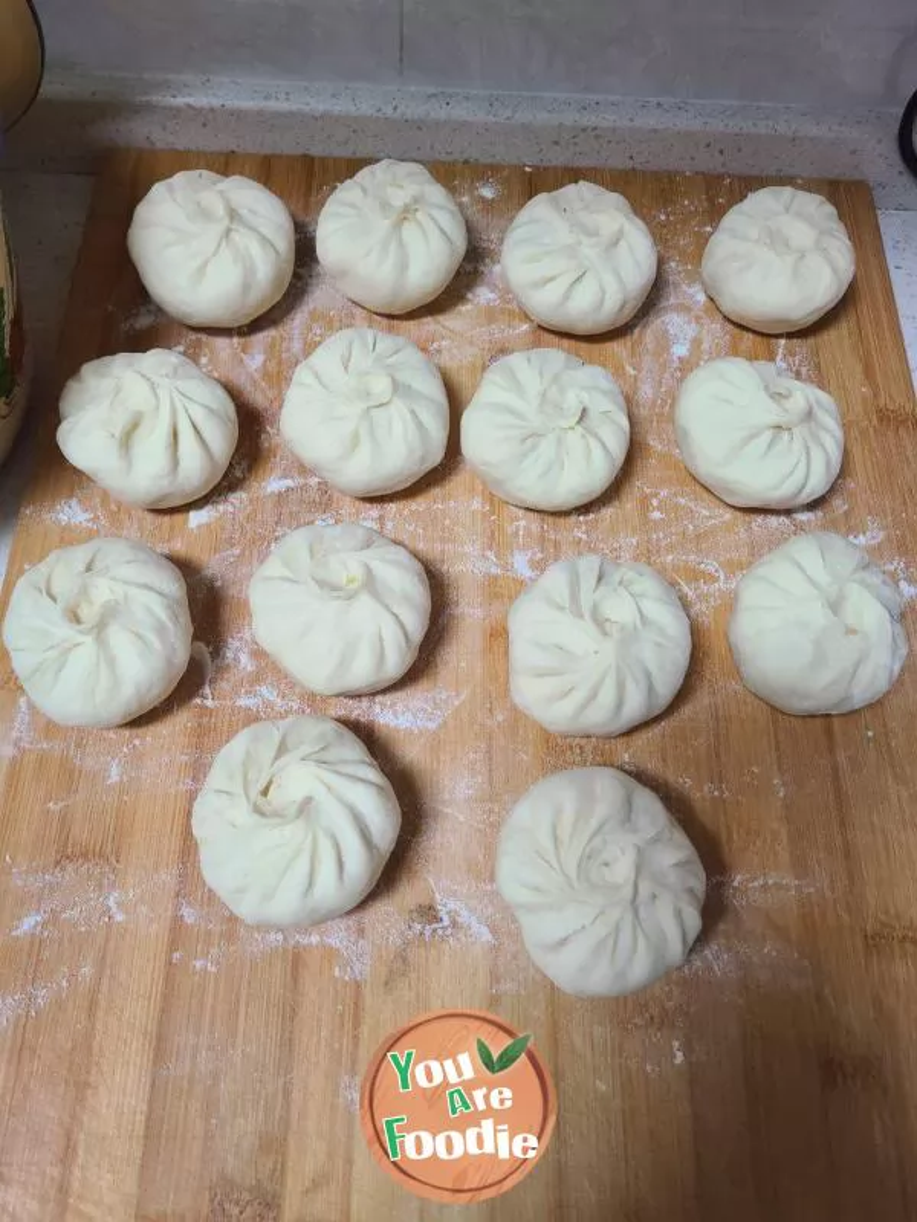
width of the raw dough bun located at (601, 882) ... 0.083m
